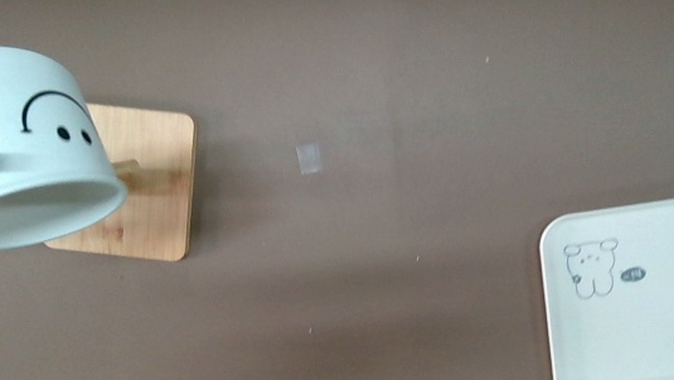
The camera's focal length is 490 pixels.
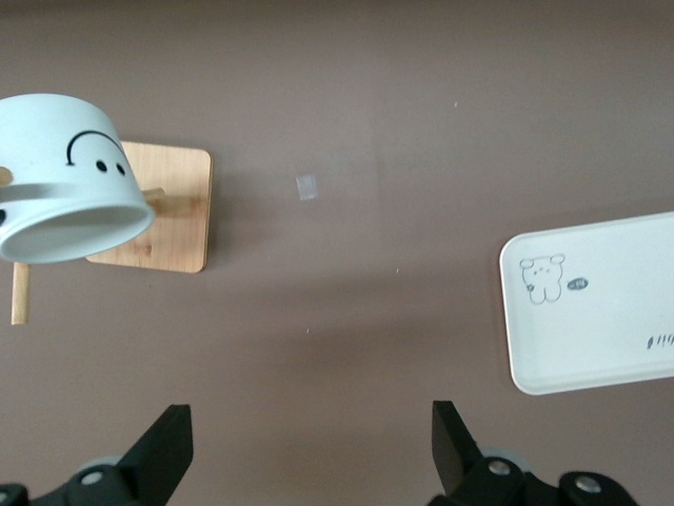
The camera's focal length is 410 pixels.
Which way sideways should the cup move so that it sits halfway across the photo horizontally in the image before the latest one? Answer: Right
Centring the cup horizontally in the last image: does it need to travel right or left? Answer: Right
